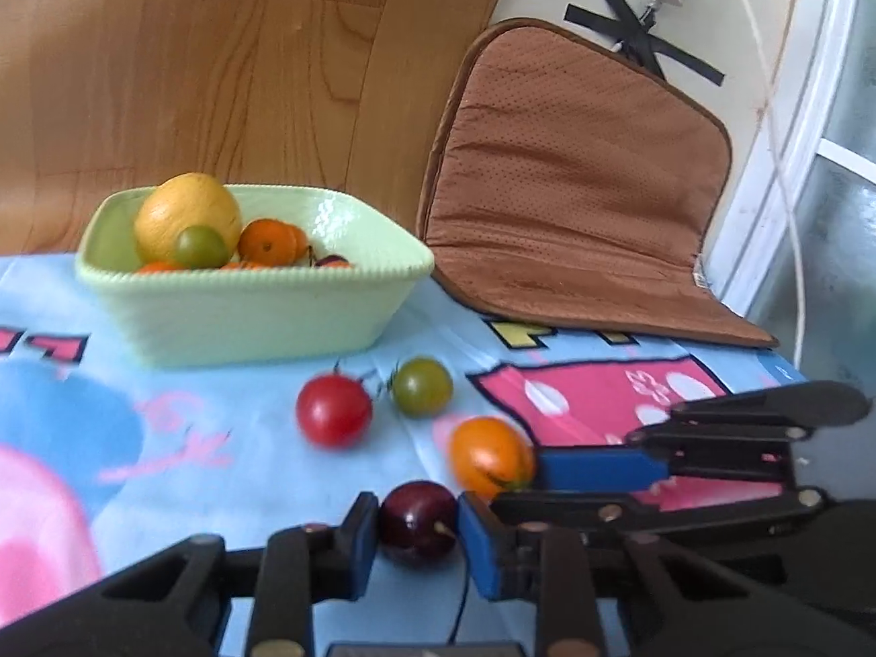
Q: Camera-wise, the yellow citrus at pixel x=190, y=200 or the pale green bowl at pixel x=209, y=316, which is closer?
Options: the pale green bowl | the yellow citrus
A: the pale green bowl
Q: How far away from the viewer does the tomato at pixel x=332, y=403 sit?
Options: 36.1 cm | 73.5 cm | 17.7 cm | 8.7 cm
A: 17.7 cm
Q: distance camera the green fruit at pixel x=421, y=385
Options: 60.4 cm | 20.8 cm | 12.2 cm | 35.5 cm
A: 20.8 cm
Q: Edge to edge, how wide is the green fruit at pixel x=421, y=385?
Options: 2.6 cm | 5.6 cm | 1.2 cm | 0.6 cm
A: 2.6 cm
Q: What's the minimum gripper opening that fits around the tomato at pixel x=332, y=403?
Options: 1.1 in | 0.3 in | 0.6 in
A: 1.1 in
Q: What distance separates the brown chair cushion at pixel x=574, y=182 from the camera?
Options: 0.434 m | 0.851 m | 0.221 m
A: 0.434 m
